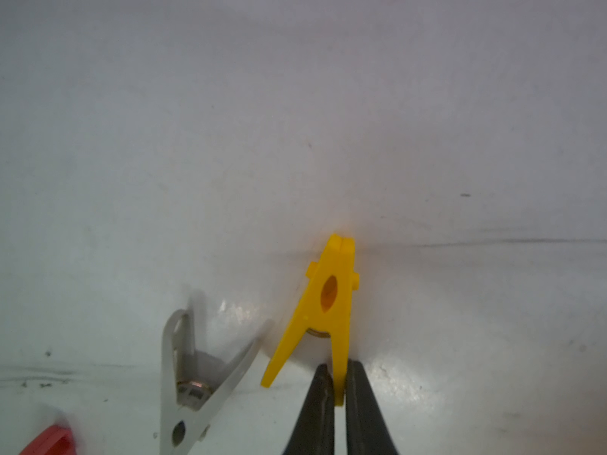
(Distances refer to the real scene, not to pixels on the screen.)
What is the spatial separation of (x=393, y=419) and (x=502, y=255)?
0.074m

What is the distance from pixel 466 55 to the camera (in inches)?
2.66

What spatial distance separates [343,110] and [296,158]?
0.020 m

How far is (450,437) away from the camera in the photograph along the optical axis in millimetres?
98

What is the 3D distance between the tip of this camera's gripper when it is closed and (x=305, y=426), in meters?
0.032

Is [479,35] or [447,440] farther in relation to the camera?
[447,440]

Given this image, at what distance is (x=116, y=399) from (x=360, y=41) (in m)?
0.152

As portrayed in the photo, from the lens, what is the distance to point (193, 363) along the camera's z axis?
103 millimetres

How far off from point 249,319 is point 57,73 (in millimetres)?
92

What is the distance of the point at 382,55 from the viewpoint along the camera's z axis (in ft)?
0.232

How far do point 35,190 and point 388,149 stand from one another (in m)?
0.115

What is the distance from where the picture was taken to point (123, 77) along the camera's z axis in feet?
0.268

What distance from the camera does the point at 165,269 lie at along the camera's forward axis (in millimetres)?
95

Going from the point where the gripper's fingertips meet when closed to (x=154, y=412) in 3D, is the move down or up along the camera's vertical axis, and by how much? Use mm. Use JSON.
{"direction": "down", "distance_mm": 21}

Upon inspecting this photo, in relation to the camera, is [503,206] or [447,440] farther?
[447,440]

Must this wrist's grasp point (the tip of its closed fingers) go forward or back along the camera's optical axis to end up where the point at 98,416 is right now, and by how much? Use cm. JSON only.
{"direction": "forward", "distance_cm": 2.0}

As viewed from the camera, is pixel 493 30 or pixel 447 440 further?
pixel 447 440

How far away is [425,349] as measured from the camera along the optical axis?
0.297 ft

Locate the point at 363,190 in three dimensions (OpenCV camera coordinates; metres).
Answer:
(0.020, -0.011, 0.080)

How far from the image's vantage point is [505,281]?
0.081 m

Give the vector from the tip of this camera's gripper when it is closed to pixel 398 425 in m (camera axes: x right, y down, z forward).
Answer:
(0.029, 0.025, 0.005)

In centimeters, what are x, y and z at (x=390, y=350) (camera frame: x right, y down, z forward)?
(3.3, 4.3, 9.2)

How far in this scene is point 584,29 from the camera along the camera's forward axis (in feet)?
0.204

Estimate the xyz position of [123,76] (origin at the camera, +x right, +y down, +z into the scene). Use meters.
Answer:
(-0.053, -0.042, 0.082)
